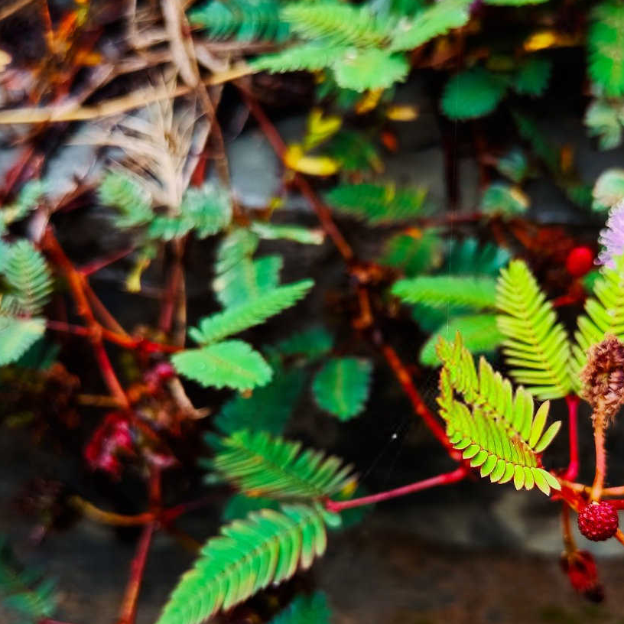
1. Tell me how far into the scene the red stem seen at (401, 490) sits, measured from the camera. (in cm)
12.8
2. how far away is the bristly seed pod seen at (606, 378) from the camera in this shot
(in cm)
9.6
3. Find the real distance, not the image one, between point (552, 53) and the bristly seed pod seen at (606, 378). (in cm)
7.9
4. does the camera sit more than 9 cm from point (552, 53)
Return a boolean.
true
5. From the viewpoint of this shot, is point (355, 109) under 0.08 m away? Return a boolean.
false
